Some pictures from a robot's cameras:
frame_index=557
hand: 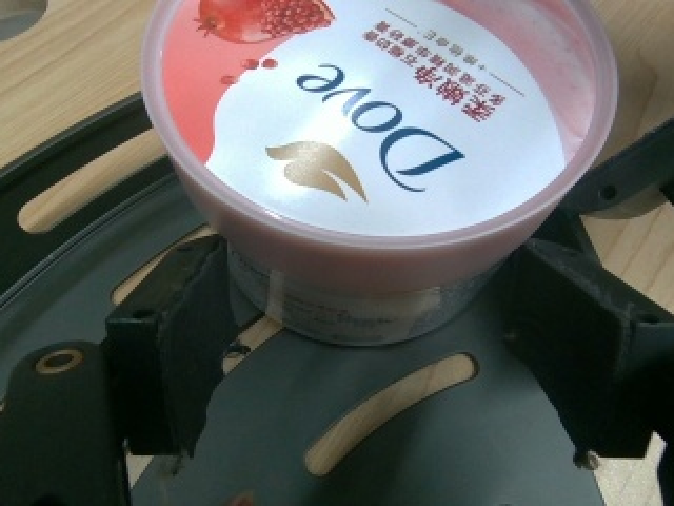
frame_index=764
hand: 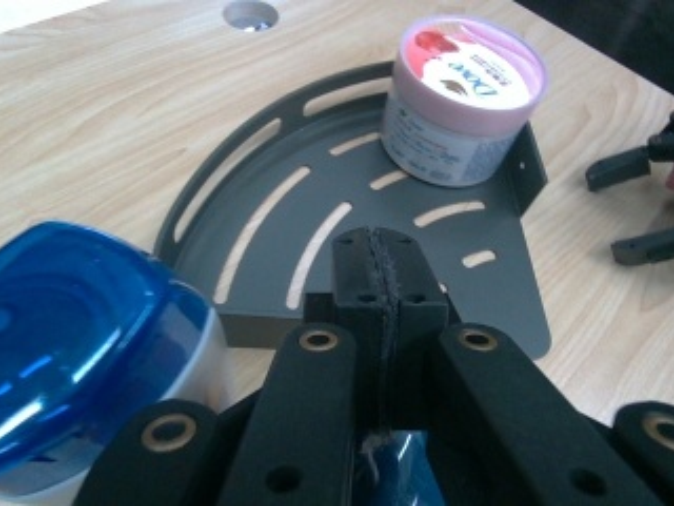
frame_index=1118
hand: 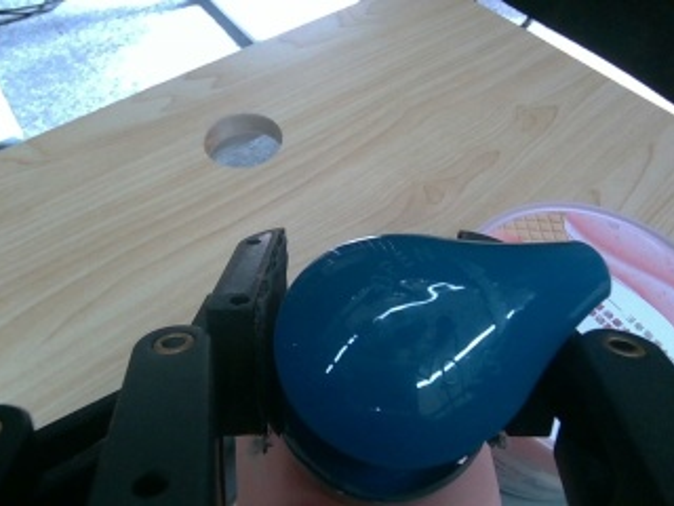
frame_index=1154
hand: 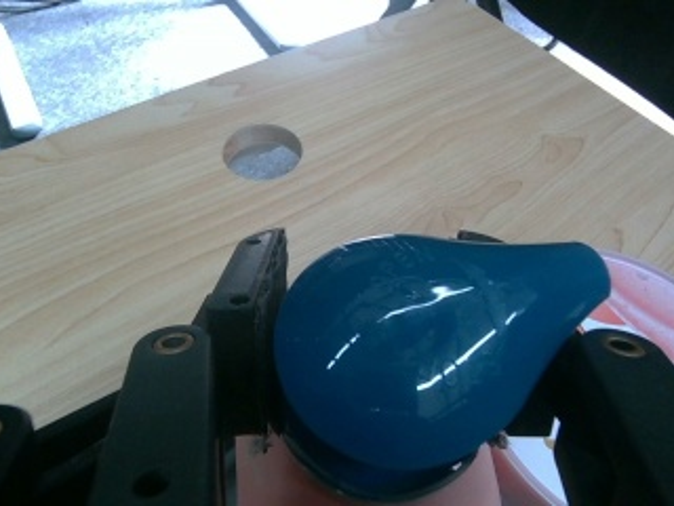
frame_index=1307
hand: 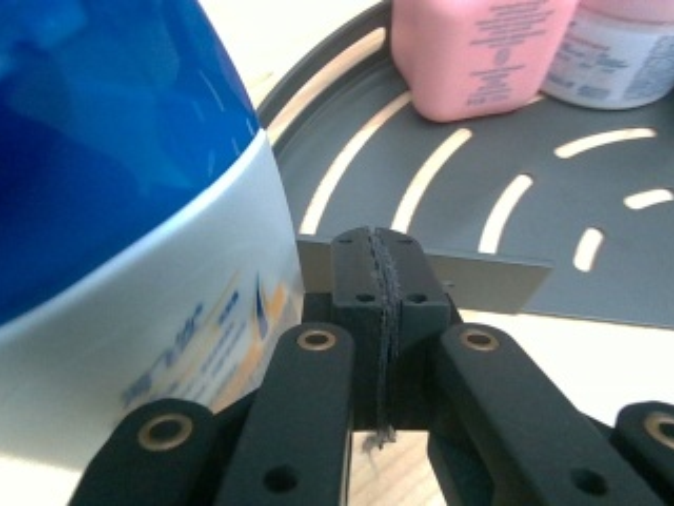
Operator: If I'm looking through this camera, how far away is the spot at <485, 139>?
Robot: approx. 0.238 m
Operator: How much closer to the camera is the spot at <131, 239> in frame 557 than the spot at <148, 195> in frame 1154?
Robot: 0.109 m
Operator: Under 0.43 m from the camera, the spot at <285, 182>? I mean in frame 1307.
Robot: yep
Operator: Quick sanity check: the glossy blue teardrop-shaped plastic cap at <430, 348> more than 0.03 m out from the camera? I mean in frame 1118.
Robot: yep
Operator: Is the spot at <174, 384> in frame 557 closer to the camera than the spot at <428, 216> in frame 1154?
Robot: yep
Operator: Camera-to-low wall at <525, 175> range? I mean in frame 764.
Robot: approx. 0.309 m
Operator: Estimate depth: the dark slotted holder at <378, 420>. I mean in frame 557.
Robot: approx. 0.129 m
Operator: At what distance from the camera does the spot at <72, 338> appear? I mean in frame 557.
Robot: approx. 0.140 m
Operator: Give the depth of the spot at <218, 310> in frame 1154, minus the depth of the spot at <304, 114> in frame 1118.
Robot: -0.230 m
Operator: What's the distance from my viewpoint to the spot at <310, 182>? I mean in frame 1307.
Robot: approx. 0.226 m
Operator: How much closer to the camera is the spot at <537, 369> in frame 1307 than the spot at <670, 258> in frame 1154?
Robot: 0.191 m
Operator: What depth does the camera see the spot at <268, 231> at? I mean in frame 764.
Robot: approx. 0.284 m
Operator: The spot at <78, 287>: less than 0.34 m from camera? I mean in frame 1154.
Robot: yep
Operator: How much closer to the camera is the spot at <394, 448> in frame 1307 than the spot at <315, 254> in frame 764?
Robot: 0.115 m
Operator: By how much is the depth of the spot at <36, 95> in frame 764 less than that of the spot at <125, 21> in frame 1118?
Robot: 1.102 m
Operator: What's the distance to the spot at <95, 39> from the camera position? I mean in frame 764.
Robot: approx. 0.364 m
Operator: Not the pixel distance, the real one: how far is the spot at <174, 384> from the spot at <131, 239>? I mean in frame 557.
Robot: approx. 0.102 m
